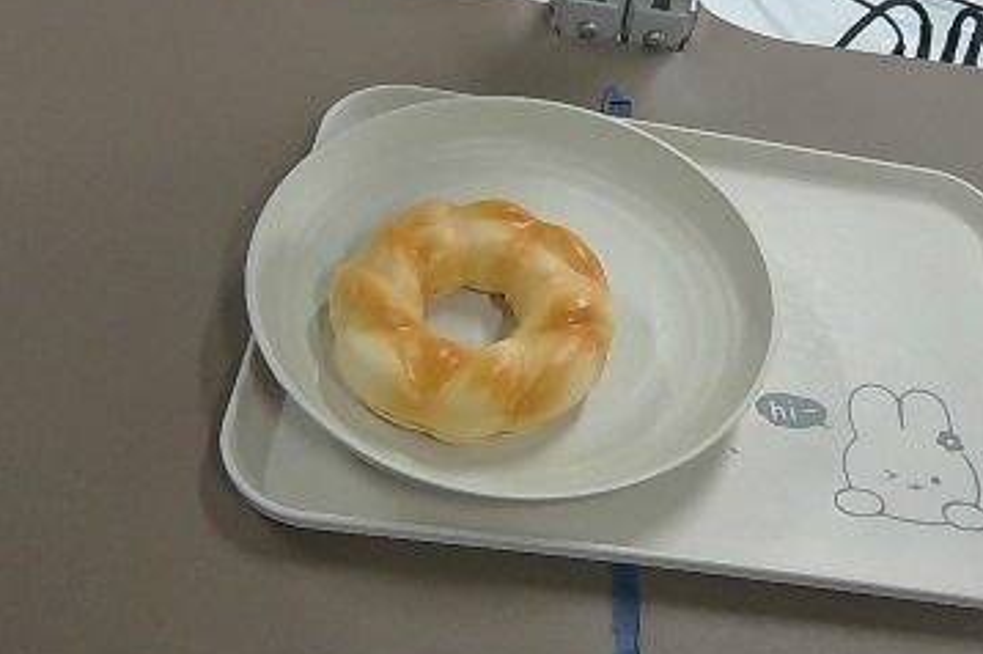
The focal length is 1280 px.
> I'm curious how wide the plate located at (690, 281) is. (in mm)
196 millimeters
